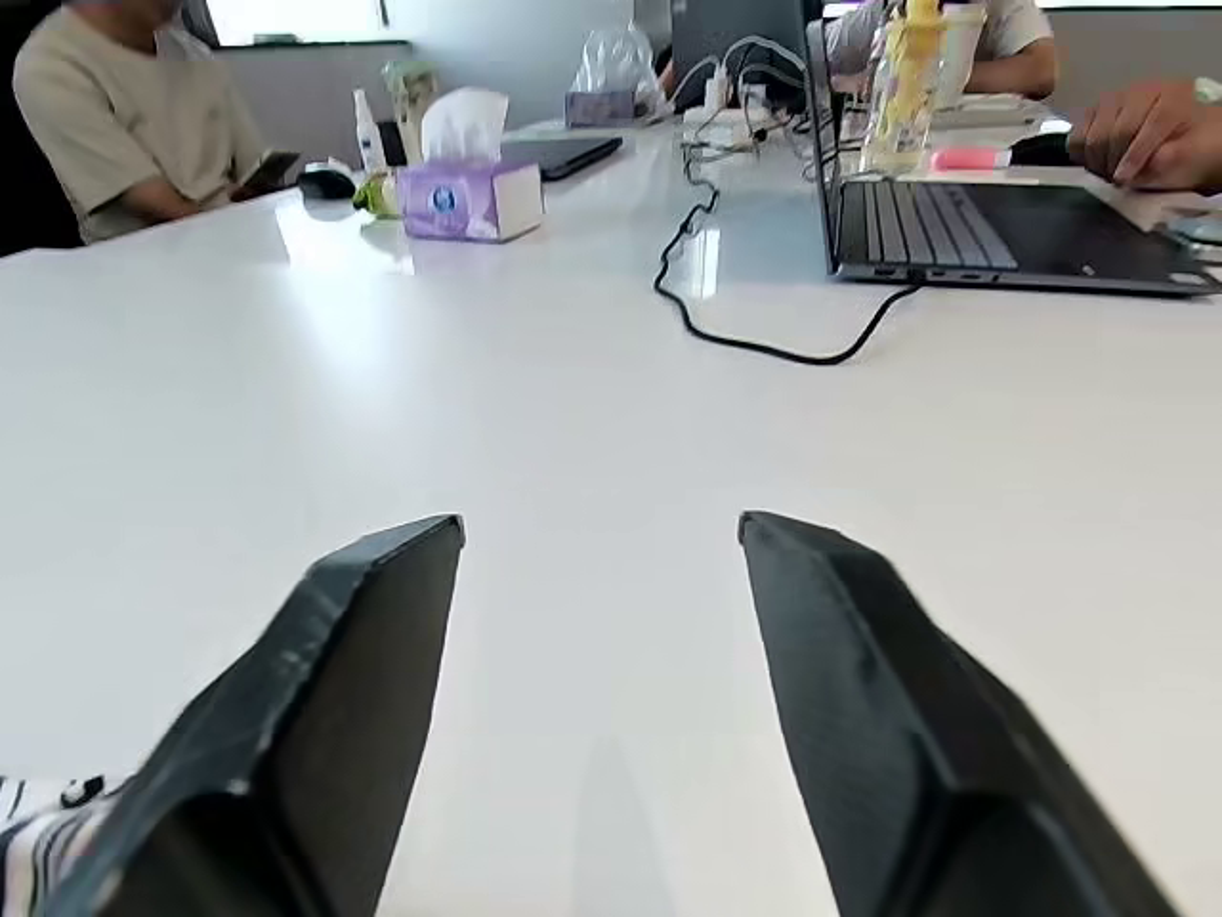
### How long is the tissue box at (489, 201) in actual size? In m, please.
0.148

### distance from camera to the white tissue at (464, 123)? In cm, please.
58.4

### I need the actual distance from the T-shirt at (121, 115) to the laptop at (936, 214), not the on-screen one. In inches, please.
56.0

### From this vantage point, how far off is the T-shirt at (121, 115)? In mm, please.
1083

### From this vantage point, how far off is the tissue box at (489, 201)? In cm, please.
57.3

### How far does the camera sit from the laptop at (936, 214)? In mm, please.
548

